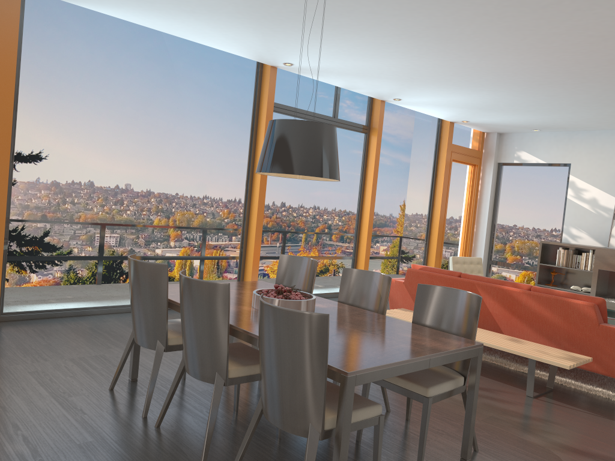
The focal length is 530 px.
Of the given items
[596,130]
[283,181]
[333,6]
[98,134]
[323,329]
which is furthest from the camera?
[596,130]

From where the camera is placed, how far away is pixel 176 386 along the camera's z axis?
127 inches

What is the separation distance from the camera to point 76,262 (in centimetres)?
564

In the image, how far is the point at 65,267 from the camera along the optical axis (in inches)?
219

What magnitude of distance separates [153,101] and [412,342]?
4.36 metres

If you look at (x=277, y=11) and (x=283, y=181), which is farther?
(x=283, y=181)

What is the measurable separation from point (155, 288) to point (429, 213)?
7234mm

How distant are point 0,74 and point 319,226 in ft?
15.0

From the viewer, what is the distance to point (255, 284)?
14.6 ft

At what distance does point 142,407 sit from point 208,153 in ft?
12.3

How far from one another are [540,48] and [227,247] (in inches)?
167

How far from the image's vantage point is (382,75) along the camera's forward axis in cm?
681

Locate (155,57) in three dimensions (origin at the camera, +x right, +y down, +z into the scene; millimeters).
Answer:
(-1712, -1904, 6013)

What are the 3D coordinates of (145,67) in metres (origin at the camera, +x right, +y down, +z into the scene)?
(-1.81, -1.77, 5.94)

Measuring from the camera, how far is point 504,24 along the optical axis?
464cm

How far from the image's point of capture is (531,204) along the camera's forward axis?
10.1 metres

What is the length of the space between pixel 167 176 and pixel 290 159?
3.35m

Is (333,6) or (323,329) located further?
(333,6)

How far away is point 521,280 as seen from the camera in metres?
10.2

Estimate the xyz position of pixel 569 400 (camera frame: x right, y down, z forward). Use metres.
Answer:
(2.18, 1.46, 4.45)

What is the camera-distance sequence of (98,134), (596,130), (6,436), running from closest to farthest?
(6,436) < (98,134) < (596,130)

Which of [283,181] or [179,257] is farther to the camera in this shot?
[283,181]

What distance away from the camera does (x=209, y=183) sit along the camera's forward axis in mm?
6640
